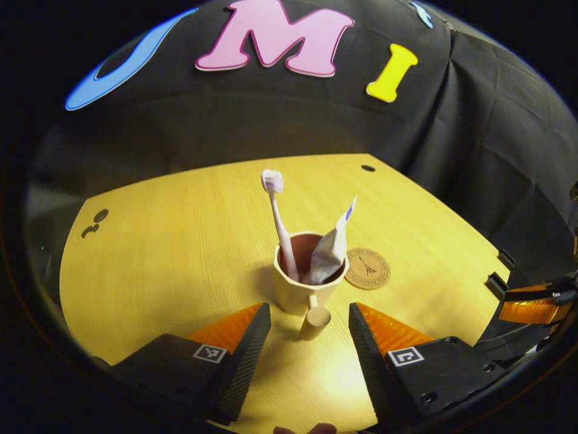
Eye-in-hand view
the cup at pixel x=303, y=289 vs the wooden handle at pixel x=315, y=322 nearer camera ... The wooden handle
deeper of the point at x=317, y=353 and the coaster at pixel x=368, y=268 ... The coaster at pixel x=368, y=268
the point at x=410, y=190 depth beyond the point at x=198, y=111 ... 20.0 cm
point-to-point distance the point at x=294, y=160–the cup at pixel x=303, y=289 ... 50.8 cm
